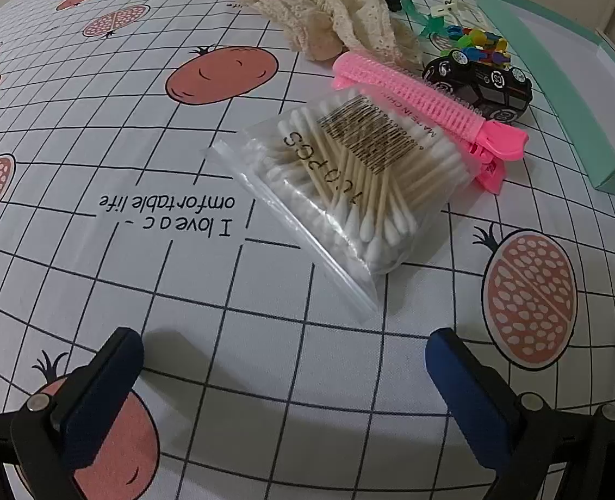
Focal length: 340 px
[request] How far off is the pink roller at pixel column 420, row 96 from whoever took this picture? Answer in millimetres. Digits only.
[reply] 142
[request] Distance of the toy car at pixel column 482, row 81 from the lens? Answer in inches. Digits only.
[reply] 6.0
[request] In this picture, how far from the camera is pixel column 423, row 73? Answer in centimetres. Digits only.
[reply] 16.7
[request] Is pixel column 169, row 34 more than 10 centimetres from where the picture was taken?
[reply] yes
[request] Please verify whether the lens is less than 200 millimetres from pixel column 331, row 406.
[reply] yes
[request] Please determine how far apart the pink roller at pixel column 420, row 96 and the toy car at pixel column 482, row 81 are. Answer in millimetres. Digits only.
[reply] 51
